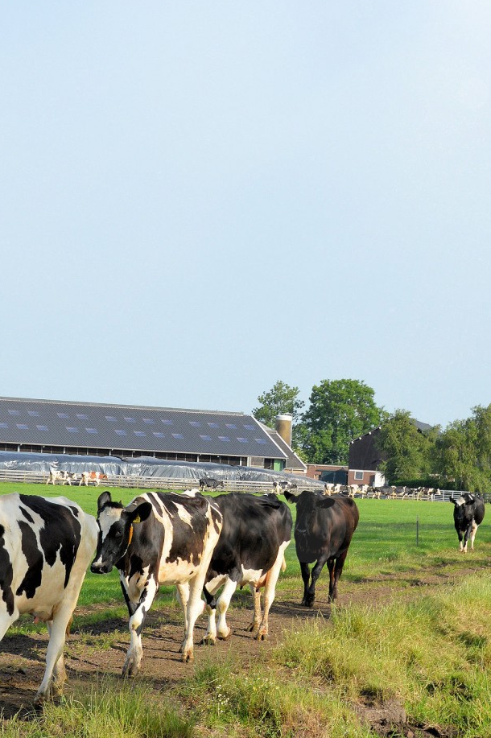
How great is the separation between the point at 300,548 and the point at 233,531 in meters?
4.95

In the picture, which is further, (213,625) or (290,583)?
(290,583)

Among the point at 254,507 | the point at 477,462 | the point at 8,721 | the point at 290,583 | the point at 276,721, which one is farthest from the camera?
the point at 477,462

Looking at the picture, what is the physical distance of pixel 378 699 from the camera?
13394mm

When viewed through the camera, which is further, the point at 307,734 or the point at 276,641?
the point at 276,641

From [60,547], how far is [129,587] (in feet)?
7.22

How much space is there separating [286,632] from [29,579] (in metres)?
4.87

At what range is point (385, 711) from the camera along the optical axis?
1309cm

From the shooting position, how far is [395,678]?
45.9 feet

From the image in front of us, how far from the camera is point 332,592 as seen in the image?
69.5 feet

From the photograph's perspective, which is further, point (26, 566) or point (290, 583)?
point (290, 583)

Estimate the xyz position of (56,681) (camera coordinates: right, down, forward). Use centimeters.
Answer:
(-180, 300, 1139)

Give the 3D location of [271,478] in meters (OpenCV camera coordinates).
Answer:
(1.75, 7.29, 78.04)

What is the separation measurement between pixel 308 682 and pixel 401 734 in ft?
3.86

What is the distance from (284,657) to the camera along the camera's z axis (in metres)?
13.6

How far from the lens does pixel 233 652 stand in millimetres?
13970

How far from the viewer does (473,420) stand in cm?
5674

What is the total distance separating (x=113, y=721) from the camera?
9.50 meters

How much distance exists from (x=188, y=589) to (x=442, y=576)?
13725mm

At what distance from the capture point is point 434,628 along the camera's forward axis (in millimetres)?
16806

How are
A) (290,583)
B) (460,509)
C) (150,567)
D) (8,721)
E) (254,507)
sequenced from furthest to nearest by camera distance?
(460,509), (290,583), (254,507), (150,567), (8,721)

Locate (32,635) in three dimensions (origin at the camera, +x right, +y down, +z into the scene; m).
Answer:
(-2.65, 3.34, 14.89)

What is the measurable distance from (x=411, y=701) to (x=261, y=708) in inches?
115
